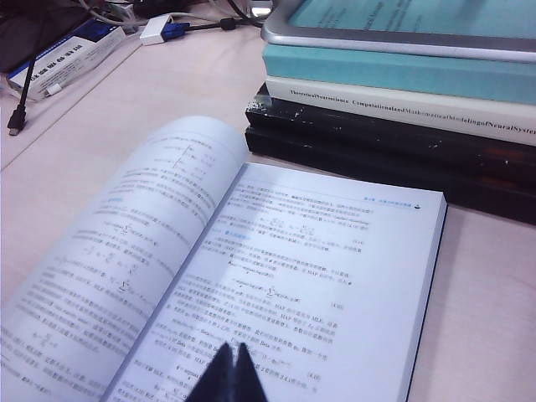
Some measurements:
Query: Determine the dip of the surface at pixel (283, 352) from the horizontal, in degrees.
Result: 2°.
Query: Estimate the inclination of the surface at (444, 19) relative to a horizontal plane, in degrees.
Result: 1°.
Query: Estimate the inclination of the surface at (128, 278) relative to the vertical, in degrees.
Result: 43°.
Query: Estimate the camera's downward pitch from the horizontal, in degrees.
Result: 49°.
